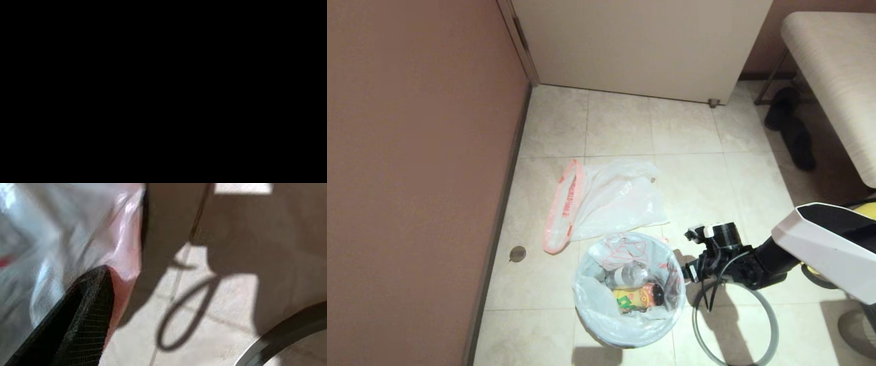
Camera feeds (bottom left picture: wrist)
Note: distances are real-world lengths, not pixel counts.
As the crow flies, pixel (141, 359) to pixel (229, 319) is 8.7 cm.
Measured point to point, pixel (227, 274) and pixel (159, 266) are 5.2 cm apart.
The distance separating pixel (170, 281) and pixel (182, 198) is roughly 6.4 cm.
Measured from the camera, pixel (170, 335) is 31.9 cm away.
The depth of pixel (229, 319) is 29.8 cm.
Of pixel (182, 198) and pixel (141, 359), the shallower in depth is pixel (182, 198).
